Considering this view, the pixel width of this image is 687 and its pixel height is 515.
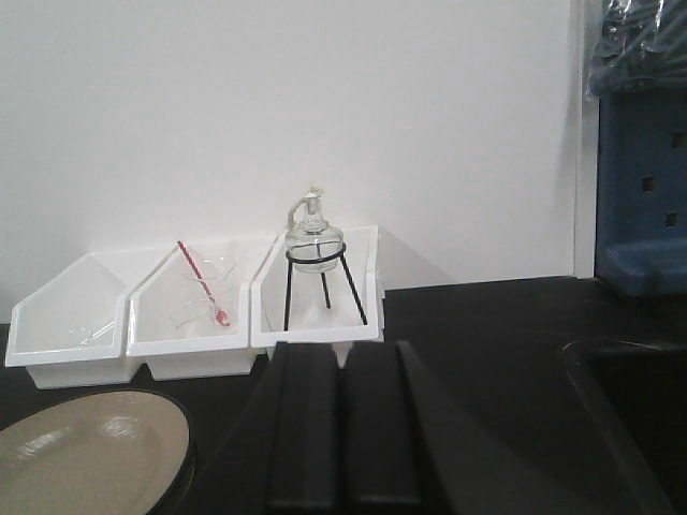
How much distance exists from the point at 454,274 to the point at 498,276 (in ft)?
0.22

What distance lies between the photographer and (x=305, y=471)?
7.5cm

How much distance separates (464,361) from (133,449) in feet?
1.22

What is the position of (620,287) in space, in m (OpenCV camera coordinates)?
(0.368, 0.060, 0.715)

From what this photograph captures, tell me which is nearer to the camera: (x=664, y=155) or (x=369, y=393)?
(x=369, y=393)

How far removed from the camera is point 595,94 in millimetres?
650

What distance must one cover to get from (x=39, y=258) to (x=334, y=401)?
3.036 ft

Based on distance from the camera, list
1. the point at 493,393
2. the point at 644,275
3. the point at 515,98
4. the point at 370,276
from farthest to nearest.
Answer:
the point at 515,98 > the point at 644,275 > the point at 370,276 > the point at 493,393

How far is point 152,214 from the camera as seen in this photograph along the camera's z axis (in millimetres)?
834

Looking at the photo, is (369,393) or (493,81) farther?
(493,81)

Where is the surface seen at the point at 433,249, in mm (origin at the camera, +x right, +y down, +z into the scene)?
(138, 11, 819)

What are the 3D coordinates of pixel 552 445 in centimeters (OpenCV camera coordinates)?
(19.4, 18.9, 50.1)

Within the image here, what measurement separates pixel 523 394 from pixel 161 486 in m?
0.37

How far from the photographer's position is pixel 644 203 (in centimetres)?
73.8

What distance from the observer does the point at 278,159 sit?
789 millimetres

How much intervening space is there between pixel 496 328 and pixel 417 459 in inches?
25.70

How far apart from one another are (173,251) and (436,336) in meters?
0.42

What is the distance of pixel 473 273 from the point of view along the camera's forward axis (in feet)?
2.71

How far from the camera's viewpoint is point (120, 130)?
0.79 metres

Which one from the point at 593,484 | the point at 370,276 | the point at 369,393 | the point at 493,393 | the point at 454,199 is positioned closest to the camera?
the point at 369,393

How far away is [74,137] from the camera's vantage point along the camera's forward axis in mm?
800

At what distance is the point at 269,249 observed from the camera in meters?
0.77
